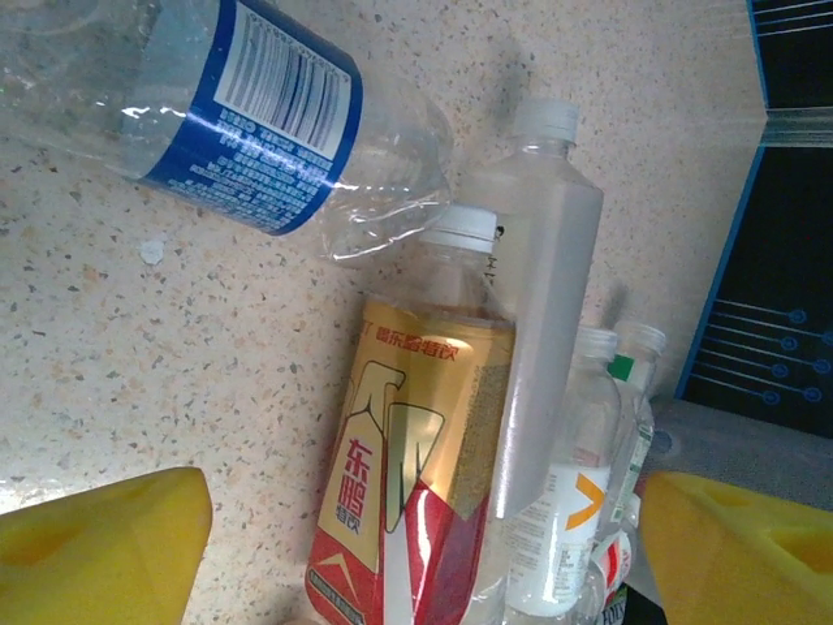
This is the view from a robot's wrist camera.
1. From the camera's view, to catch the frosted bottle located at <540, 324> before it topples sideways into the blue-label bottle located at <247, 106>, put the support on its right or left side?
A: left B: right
A
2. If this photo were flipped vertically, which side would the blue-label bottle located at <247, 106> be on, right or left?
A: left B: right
A
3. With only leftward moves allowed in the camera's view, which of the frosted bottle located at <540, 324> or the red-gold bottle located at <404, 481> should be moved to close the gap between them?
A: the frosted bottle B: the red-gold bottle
A
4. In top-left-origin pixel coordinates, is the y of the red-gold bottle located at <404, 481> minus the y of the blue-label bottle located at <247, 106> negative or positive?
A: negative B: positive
B
